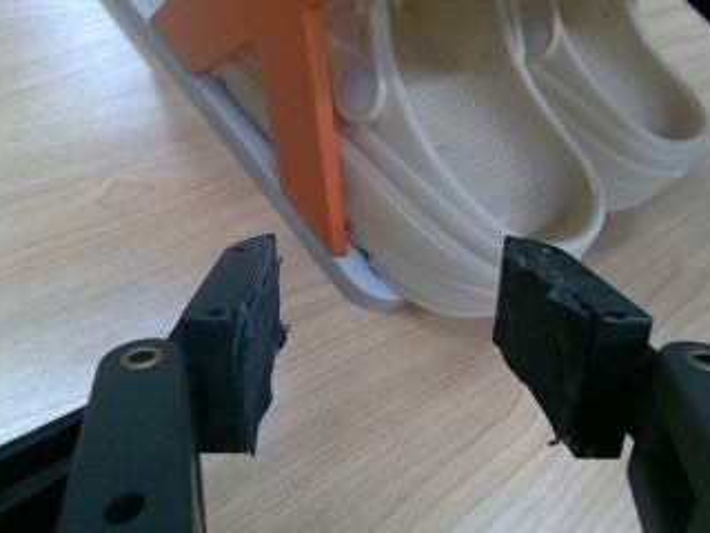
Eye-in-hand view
[request] I need the actual distance from point column 276, row 23 to point column 526, row 434, not the on-screen one. No need to be exact.
[reply] About 18 centimetres
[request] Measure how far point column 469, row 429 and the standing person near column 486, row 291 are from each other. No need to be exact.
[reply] No standing person visible
[request] What's the z-distance of the orange bracket from the camera? No need to be exact.
[reply] About 17 centimetres
